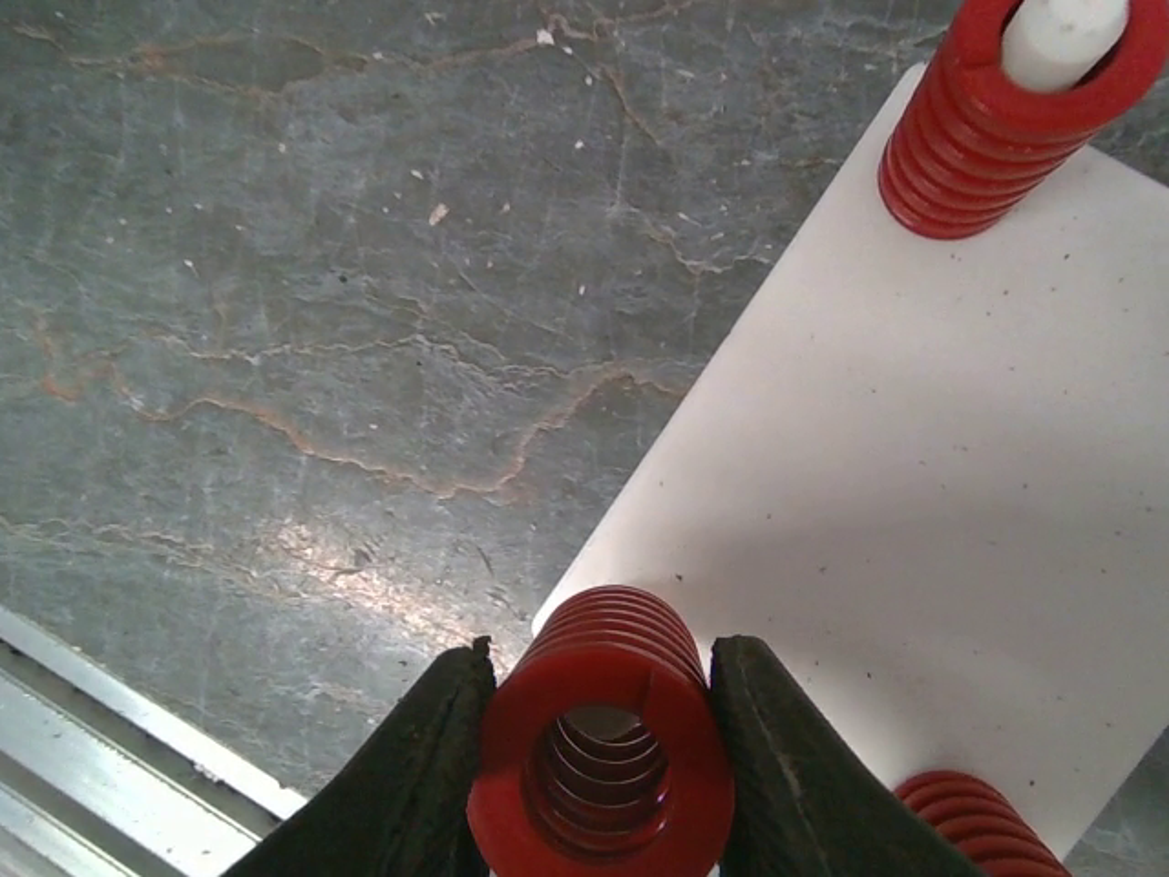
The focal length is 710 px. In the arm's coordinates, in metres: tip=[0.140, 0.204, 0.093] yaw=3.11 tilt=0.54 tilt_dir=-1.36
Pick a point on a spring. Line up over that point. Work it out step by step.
Spring: at (956, 803)
Going straight down, the gripper lands at: (586, 680)
Gap right in the picture ≈ 0.065 m
Gap up in the picture ≈ -0.038 m
Picture right, in the arm's axes = (cos(yaw), sin(yaw)) = (cos(3.11), sin(3.11)) = (-1.000, 0.032)
Picture up, in the arm's axes = (-sin(yaw), cos(yaw)) = (-0.032, -1.000)
Move = gap right · picture right + gap up · picture up = 0.065 · (-1.000, 0.032) + (-0.038) · (-0.032, -1.000) = (-0.064, 0.040) m
Goal = tip + move = (0.140, 0.204) + (-0.064, 0.040) = (0.076, 0.244) m
Length of the move = √((-0.064)² + 0.040²) = 0.075 m
Lined up before moving (within 0.02 m)? 0.075 ≥ 0.02, so no
